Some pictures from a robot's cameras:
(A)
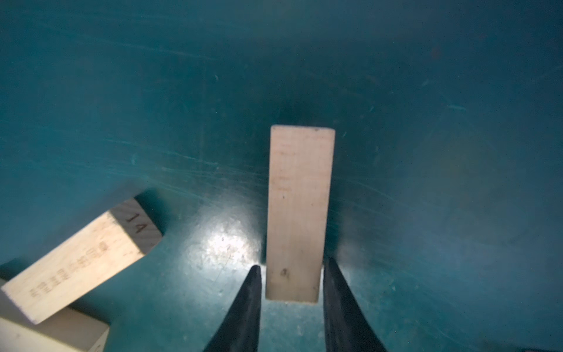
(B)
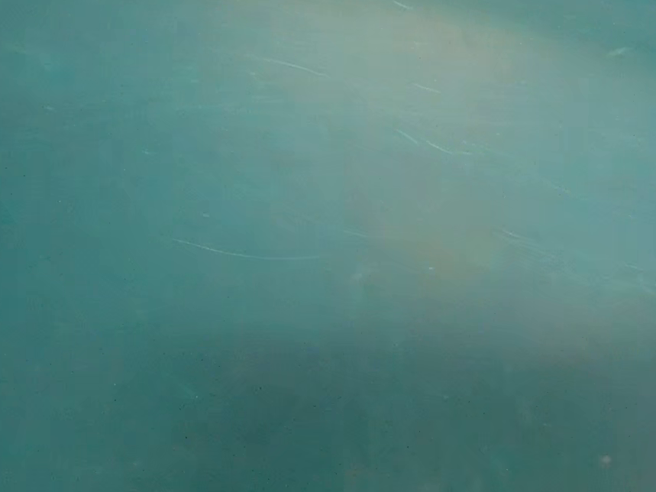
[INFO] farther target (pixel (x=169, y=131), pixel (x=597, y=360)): Pixel (x=169, y=131).
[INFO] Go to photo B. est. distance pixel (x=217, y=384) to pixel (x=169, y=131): 14.4cm.
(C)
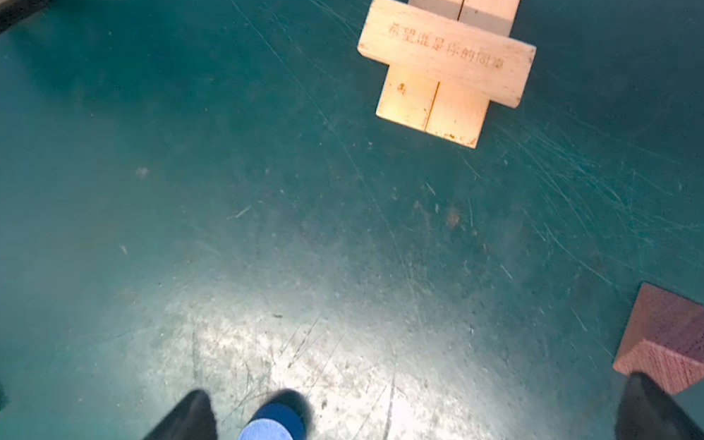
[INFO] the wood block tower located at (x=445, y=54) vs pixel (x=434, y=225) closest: The wood block tower located at (x=445, y=54).
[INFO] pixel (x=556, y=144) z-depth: 21.6cm.
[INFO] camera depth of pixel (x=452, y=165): 22.7cm.
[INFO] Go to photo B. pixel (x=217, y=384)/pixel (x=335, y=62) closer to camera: Pixel (x=217, y=384).
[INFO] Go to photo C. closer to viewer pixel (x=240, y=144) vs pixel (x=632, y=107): Pixel (x=632, y=107).
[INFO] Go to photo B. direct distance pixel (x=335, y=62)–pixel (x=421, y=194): 10.6cm.
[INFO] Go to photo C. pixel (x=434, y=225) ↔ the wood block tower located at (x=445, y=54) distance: 7.8cm.
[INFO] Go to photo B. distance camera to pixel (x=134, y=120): 33.6cm.
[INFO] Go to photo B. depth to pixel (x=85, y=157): 32.0cm.
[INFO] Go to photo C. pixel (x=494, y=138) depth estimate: 22.2cm.
